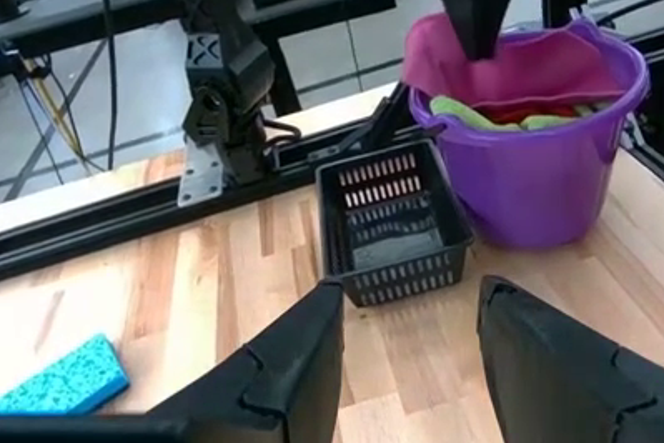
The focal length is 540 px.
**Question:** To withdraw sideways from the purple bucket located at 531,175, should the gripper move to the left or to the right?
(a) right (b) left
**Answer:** (b) left

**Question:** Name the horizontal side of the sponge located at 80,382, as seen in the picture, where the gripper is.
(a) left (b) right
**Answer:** (b) right

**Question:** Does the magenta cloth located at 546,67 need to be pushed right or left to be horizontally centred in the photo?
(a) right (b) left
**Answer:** (b) left

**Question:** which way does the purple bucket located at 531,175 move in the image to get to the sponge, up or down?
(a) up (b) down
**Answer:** (b) down

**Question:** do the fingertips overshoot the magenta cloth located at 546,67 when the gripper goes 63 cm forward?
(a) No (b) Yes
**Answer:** (b) Yes

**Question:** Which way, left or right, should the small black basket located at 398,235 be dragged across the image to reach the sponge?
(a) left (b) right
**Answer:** (a) left

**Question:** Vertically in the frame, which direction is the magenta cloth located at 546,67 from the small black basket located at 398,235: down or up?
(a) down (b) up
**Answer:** (b) up

